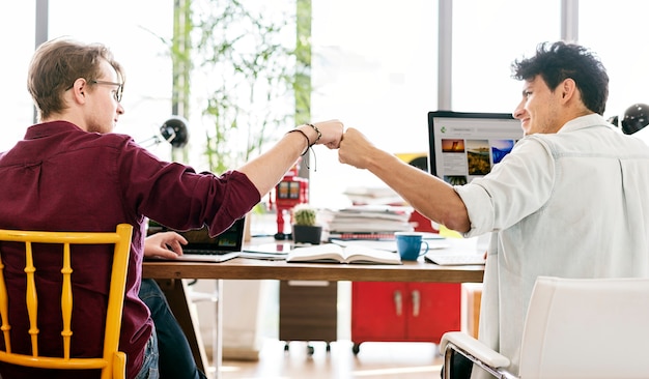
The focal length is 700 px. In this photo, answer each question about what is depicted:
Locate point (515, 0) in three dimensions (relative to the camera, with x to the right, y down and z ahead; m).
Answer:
(1.33, -1.31, 4.87)

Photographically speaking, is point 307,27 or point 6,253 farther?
point 307,27

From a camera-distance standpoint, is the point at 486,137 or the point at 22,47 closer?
the point at 486,137

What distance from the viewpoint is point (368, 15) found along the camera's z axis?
474 centimetres

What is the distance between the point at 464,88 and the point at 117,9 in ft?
7.97

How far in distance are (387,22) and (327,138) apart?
10.2 ft

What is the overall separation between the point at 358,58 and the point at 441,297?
1.72 m

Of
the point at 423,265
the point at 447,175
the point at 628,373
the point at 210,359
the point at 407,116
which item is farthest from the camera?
the point at 407,116

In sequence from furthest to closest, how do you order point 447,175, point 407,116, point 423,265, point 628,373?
point 407,116 → point 447,175 → point 423,265 → point 628,373

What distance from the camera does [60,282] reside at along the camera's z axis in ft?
4.89

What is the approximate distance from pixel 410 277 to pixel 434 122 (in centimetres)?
92

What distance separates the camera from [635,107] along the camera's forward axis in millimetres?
2789

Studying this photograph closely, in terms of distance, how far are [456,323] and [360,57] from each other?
1.88 meters

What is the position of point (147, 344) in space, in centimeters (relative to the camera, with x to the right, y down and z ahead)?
(-42, 37, 168)

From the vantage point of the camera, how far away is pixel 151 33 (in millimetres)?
4605

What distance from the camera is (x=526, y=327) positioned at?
4.37 ft

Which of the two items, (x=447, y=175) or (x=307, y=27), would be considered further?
(x=307, y=27)

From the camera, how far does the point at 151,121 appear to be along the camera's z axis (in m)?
4.79

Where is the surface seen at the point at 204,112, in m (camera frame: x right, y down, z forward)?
(-0.77, -0.49, 4.48)

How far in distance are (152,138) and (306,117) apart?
184cm

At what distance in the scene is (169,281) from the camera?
2510mm

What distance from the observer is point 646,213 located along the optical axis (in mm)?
1605

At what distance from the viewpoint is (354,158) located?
181 cm
